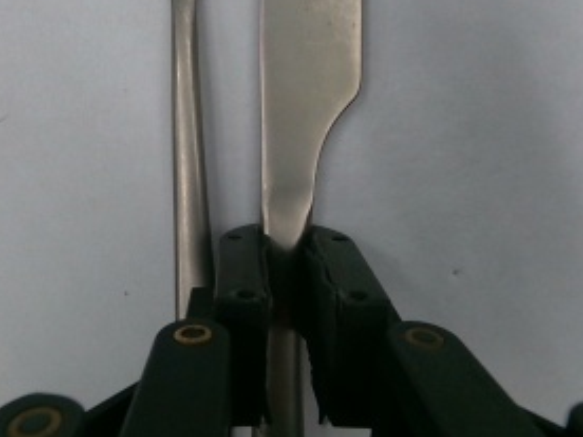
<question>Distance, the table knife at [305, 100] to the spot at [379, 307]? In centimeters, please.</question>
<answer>3.8 centimeters.</answer>
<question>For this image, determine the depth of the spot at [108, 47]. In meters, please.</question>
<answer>0.092 meters.</answer>
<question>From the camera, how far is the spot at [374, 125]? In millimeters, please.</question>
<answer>102 millimeters.</answer>
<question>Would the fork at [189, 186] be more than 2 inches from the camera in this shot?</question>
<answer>Yes.</answer>
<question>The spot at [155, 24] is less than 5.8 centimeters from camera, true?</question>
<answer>No.</answer>
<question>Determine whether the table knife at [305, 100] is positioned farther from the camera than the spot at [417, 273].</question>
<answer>No.</answer>
